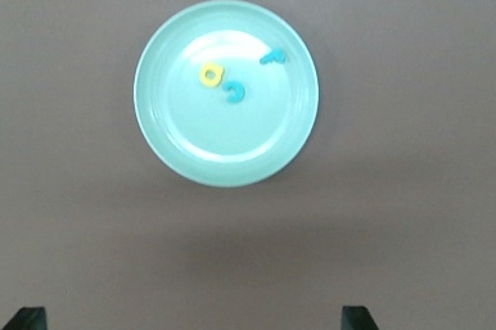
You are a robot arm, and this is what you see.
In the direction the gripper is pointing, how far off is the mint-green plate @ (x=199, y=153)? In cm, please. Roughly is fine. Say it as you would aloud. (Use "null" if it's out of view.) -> Thirty-nine centimetres
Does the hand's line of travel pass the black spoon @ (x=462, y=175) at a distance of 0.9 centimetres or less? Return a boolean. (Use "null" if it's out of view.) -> null
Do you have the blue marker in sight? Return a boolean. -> False
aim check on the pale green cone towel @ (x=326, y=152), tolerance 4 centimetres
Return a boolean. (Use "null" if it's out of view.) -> null
